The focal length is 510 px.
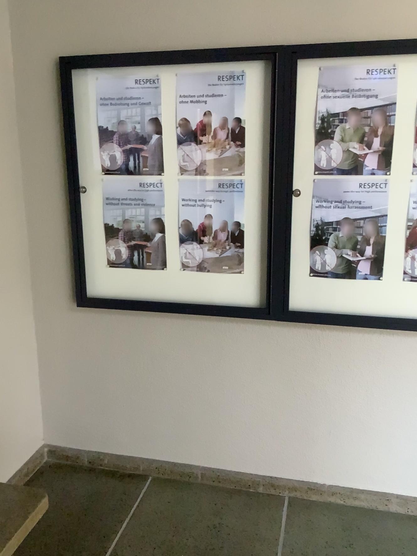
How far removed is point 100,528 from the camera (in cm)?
220

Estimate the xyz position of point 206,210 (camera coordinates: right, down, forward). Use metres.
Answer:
(-0.01, -0.30, 2.21)

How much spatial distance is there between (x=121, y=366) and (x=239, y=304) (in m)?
0.69

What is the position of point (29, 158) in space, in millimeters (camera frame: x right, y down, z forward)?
(-837, -559, 2352)

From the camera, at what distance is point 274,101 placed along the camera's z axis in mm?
2004

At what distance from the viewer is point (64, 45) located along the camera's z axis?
2.18 m

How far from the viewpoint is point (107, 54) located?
84.3 inches

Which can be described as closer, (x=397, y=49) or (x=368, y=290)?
(x=397, y=49)

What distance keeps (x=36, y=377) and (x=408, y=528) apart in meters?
1.88

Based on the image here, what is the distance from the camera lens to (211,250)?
2.26m

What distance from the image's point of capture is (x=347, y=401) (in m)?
2.28

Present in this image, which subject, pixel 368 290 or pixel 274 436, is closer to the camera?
pixel 368 290

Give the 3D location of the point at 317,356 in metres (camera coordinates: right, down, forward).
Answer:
(0.48, 0.35, 2.27)

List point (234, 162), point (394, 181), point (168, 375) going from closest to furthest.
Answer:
point (394, 181) < point (234, 162) < point (168, 375)

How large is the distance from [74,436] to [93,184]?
1.33 metres

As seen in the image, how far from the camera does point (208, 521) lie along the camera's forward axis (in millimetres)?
2251

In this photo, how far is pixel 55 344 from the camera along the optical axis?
8.46ft

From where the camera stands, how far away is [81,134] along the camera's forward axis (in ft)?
7.31

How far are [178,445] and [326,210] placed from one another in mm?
1367

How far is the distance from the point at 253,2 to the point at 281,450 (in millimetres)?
1961

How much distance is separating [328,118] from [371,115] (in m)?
0.16

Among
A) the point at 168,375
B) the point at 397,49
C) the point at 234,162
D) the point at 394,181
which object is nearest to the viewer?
the point at 397,49

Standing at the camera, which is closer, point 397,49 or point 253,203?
point 397,49
